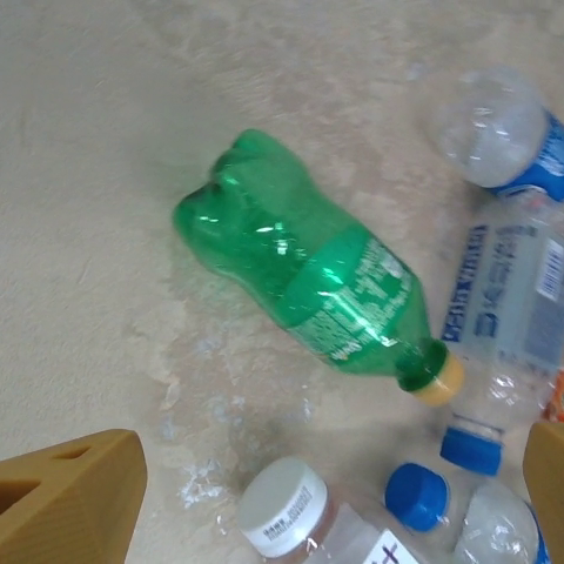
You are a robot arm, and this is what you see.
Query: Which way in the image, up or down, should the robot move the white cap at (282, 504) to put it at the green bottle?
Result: up
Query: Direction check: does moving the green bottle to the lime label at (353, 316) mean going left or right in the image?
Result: right
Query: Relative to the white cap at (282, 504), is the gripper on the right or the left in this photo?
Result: right
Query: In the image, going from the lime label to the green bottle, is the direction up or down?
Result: up
